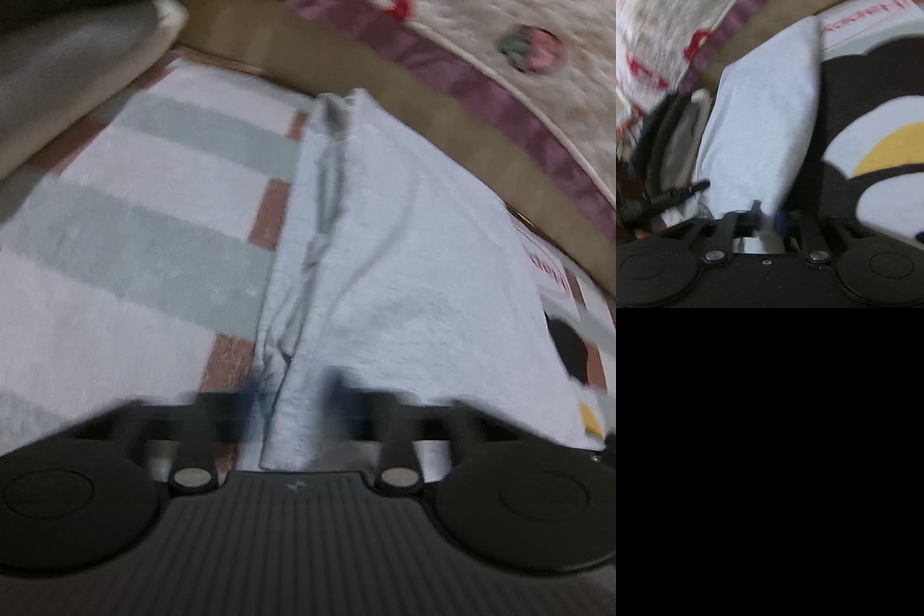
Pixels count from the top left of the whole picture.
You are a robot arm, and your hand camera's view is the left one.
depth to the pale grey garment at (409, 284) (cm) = 20
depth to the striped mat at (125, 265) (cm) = 17
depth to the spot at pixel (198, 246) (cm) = 19
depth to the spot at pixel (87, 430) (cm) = 7
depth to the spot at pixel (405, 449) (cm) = 7
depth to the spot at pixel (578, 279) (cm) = 44
